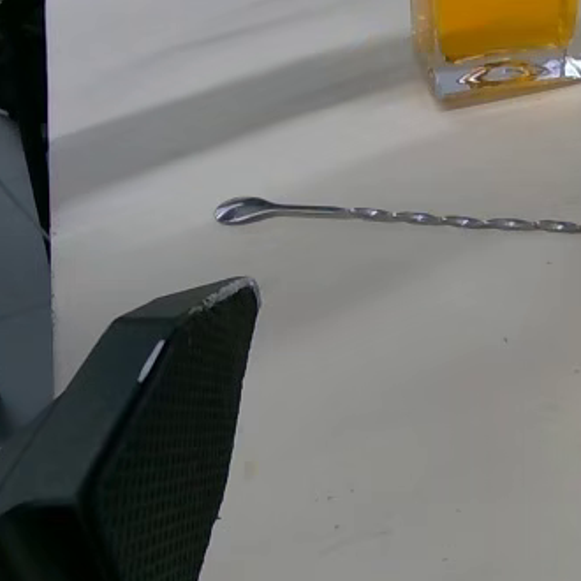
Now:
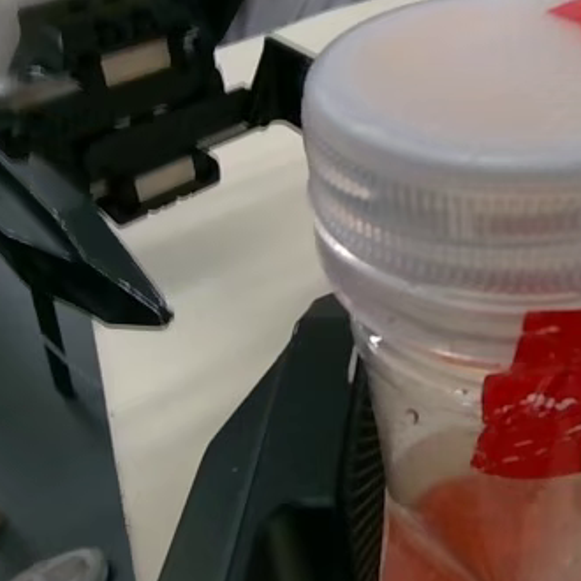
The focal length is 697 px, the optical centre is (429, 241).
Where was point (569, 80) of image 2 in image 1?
out of view
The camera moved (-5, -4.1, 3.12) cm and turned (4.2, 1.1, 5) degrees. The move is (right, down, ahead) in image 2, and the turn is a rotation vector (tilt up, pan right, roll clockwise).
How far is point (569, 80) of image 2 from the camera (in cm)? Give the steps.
Same point in image 1: out of view, so can't triangulate
Estimated depth ≈ 6.1 cm
